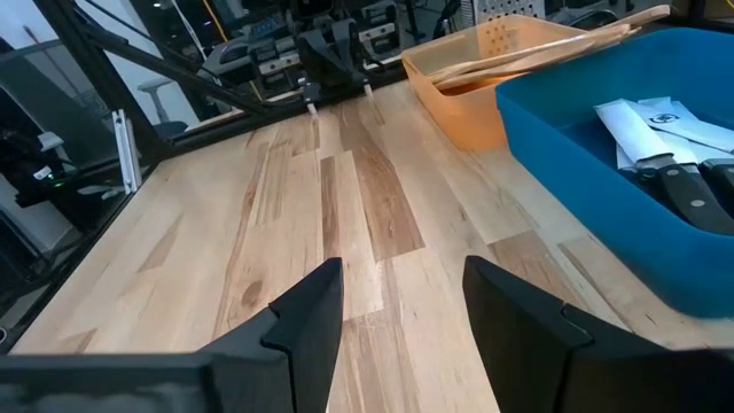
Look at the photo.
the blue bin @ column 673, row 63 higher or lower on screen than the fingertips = higher
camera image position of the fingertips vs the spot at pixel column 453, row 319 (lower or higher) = higher
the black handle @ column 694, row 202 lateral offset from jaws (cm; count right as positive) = +18.4
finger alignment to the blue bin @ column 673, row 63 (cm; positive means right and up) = (+27.6, +5.9)
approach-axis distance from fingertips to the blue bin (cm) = 28.5
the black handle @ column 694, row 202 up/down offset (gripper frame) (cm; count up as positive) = -2.1
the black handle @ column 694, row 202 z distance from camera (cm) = 22.5
